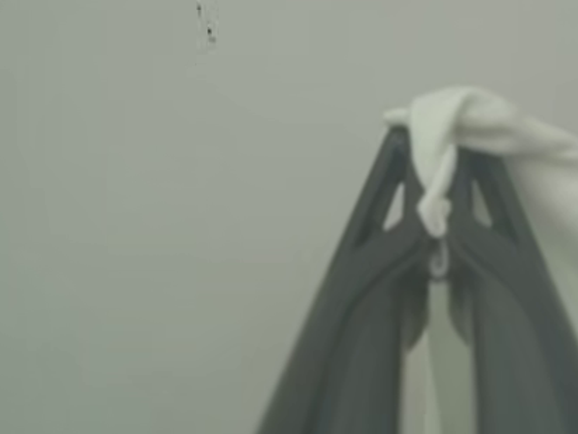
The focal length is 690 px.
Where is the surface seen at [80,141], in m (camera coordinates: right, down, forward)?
(-0.127, -0.049, 0.466)

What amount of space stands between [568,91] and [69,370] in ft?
1.311

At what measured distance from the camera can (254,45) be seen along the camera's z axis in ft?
1.529

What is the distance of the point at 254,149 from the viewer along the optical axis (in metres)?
0.483

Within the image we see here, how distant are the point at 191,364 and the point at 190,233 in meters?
0.091

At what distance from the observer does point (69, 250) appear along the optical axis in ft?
1.581

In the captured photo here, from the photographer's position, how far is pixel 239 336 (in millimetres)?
515

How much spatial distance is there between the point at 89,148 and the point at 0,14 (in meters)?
0.094

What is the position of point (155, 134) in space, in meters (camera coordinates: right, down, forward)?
(-0.085, -0.055, 0.471)

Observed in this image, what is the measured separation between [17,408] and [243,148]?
212mm

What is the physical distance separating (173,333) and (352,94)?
19.9 centimetres

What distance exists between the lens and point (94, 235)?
1.581ft

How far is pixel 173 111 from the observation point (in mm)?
469

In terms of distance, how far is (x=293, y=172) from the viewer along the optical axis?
0.490 metres

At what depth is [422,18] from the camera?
18.72 inches

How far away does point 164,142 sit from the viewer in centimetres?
47.3

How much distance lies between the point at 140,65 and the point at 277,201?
0.126 m

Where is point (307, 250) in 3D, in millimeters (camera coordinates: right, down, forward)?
(13, 23, 508)
